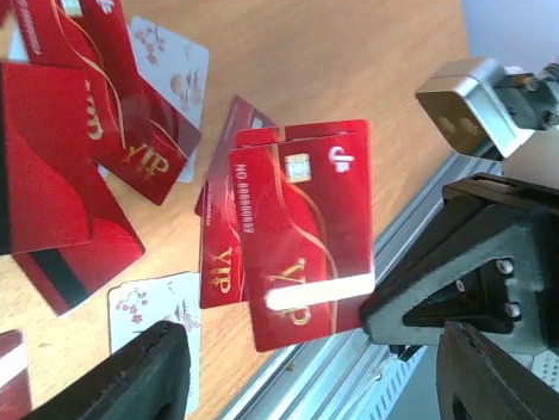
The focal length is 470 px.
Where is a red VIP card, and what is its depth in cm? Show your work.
Position in the image: (25, 173)
Edges: (20, 64), (32, 250)
Size in pixels = √((32 − 20)² + (250 − 64)²) = 186 px
Physical size ≈ 8.5 cm
Distance from the camera = focal length × physical size ÷ size in pixels = 470 × 8.5 ÷ 186 = 21.5 cm
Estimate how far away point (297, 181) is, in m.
0.184
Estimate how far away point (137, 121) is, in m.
0.256
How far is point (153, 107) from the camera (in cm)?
26.4
